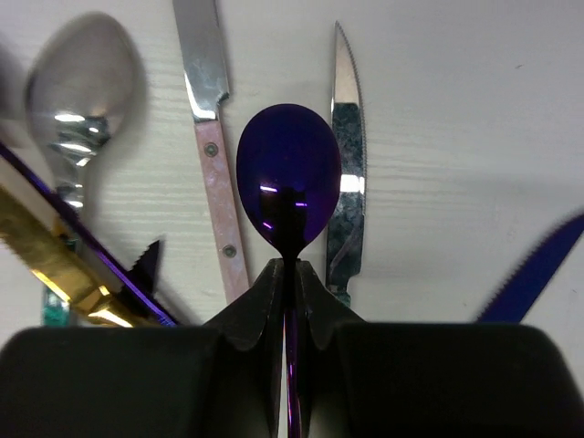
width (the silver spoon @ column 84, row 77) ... 4.1 cm.
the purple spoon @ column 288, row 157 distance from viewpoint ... 12.6 cm.
